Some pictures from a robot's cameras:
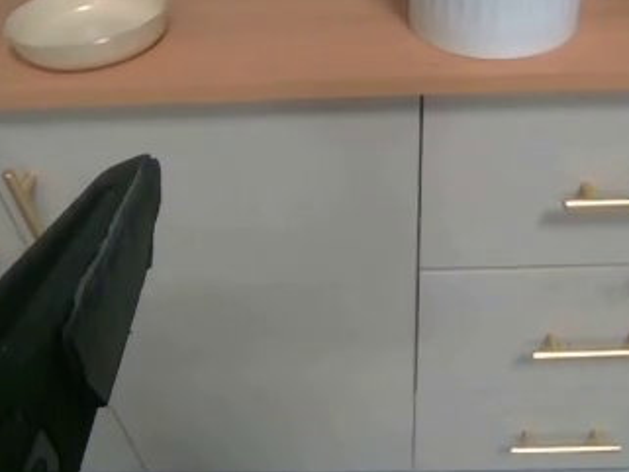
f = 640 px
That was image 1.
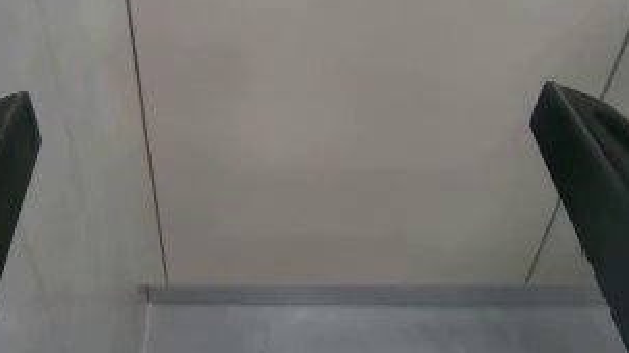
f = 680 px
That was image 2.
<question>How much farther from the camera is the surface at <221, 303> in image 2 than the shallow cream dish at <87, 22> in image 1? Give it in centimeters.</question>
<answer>22.7 cm</answer>
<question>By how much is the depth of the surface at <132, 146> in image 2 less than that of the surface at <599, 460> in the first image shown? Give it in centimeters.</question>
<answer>34.2 cm</answer>
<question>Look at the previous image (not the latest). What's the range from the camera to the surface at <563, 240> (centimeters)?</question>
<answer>~59.3 cm</answer>
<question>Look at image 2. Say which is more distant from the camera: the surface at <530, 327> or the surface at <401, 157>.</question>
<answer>The surface at <530, 327></answer>
